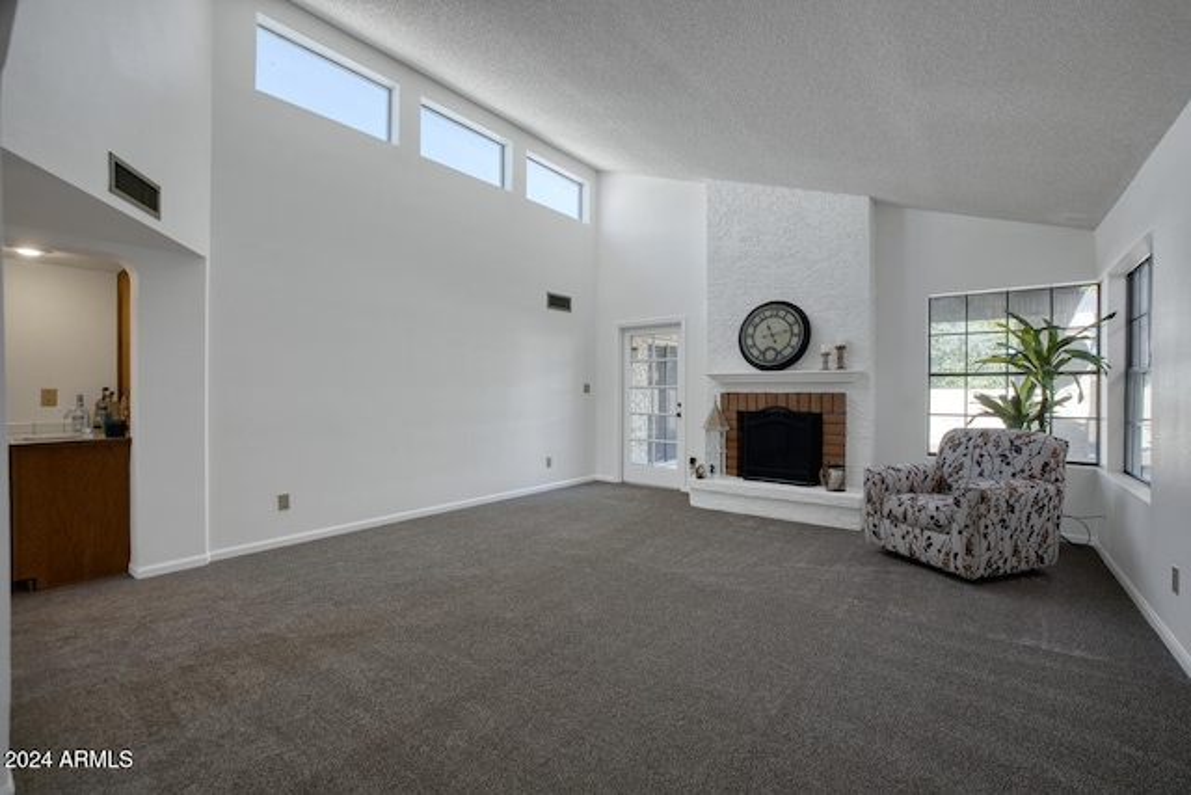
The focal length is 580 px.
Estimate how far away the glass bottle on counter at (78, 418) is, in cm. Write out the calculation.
Opposite edges: (76, 394), (85, 436)
True span ≈ 29.0 cm
Span in the image = √((85 - 76)² + (436 - 394)²) = 43 px
Depth = focal length × true span / span in the image = 580 × 29.0 / 43 = 391.2 cm
